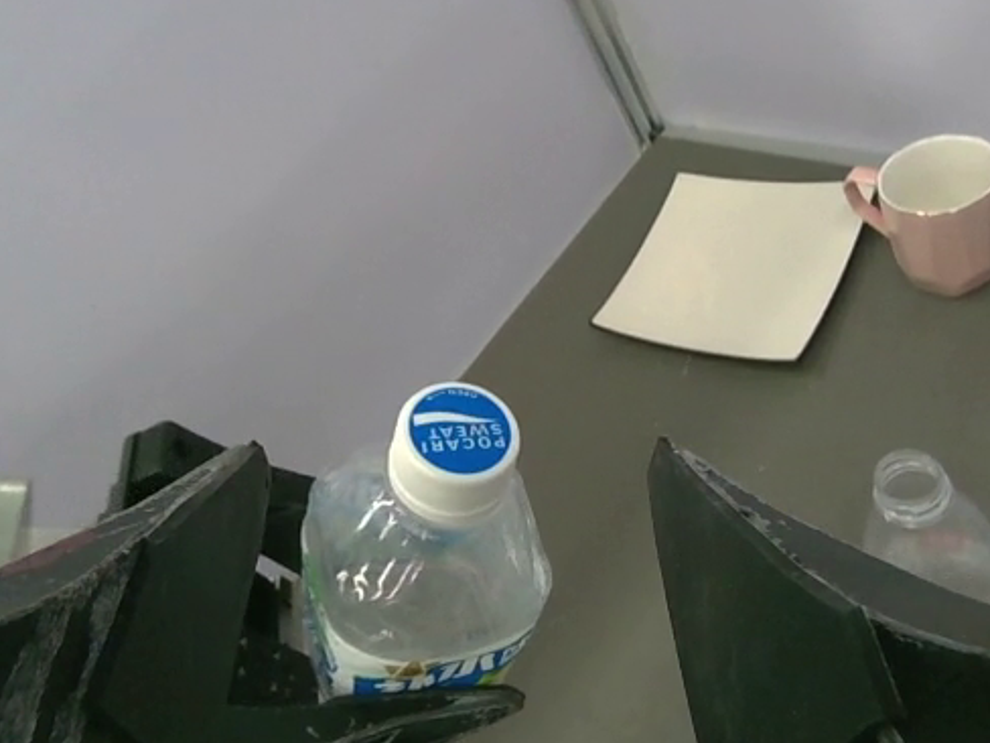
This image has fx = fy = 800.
* **fingertip-to-bottle at [427, 573] lateral offset:** Left: 0.4in.
* **end effector advance needed to reach the bottle at [427, 573]:** 0.3in.
